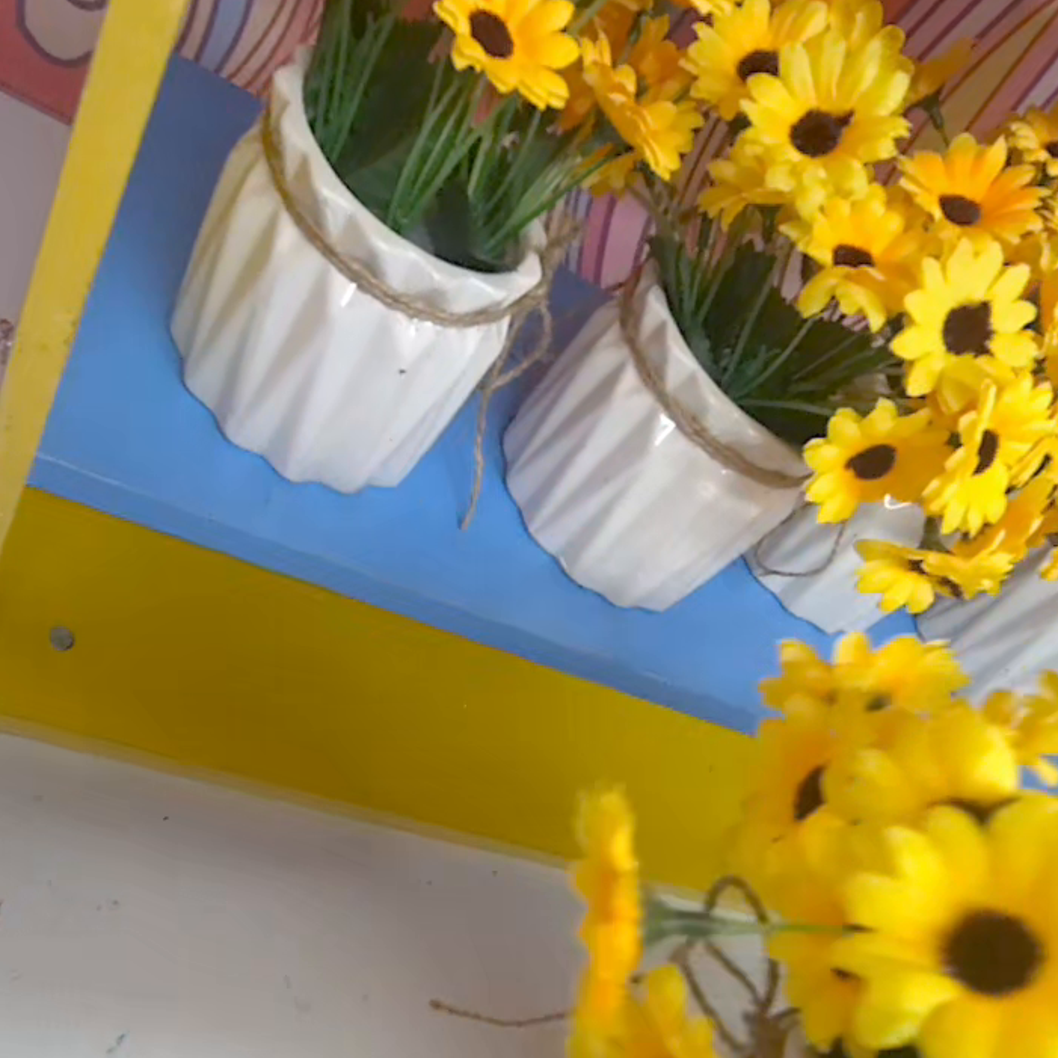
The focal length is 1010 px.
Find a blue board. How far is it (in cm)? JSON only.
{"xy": [133, 450], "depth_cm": 27.7}
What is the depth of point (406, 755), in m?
0.448
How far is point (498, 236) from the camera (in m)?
0.274
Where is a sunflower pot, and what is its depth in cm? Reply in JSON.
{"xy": [344, 337], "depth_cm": 26.1}
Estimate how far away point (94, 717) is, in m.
0.380
